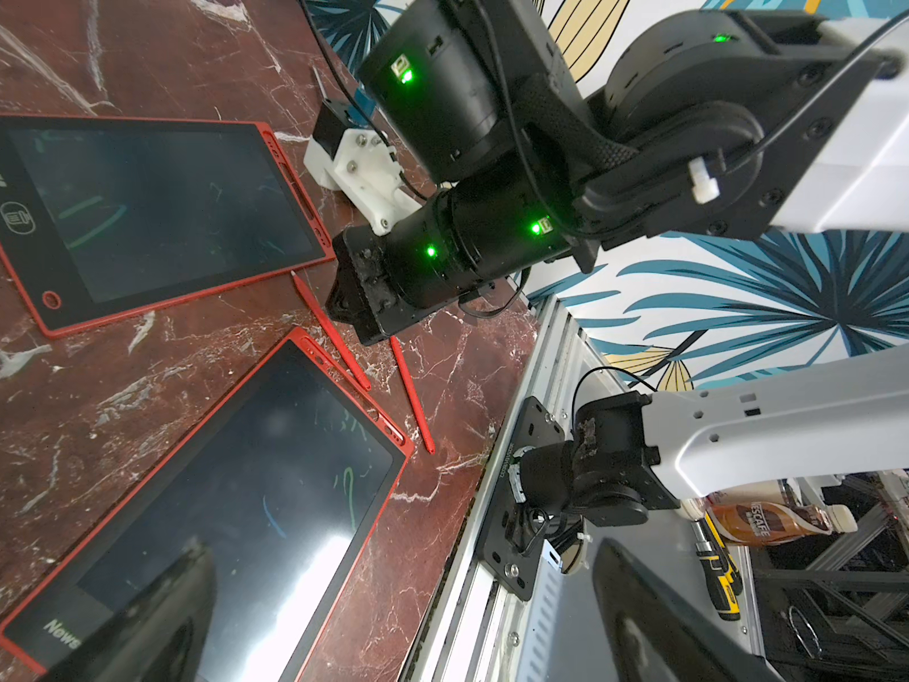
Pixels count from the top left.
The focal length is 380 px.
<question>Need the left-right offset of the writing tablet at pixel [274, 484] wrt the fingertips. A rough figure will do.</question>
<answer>Left: 9 centimeters</answer>
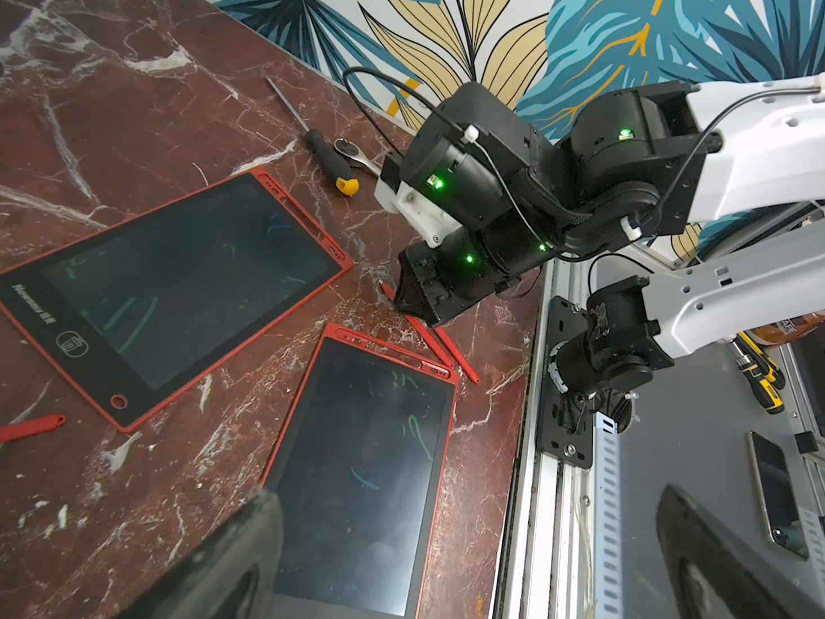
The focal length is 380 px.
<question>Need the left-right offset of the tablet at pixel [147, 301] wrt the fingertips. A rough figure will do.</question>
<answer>Left: 26 centimeters</answer>
